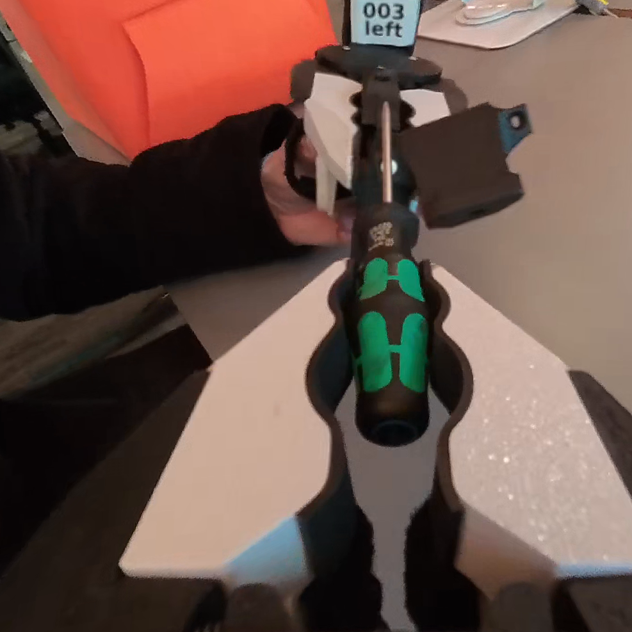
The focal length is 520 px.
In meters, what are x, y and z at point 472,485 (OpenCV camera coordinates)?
(0.023, 0.024, 0.070)

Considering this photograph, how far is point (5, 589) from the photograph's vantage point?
0.067 m

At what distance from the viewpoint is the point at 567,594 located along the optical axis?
0.186ft

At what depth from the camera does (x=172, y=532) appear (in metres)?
0.071

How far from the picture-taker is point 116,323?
1.703 metres

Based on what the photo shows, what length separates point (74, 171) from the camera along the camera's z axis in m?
0.467

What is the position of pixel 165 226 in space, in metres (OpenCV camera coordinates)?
(-0.111, -0.069, 0.431)

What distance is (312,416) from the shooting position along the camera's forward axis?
0.085m

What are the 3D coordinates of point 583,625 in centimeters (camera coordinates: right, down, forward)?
(3.1, 3.5, 5.4)

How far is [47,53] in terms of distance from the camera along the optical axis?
66.3 cm

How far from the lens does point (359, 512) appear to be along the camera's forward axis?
25.6 centimetres

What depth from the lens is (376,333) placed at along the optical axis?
110 millimetres
